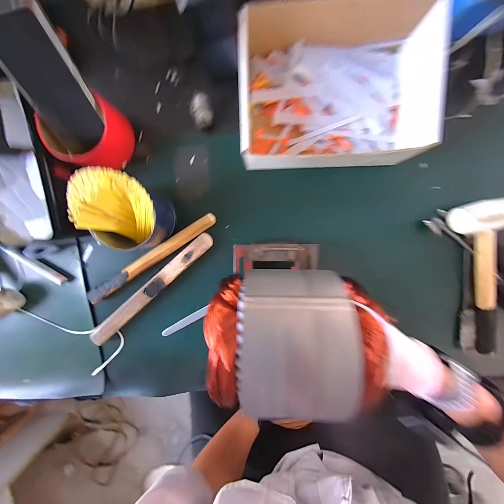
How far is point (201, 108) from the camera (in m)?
0.323
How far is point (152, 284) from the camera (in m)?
0.361
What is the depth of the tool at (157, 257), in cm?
36.5
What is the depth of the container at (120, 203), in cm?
31.2
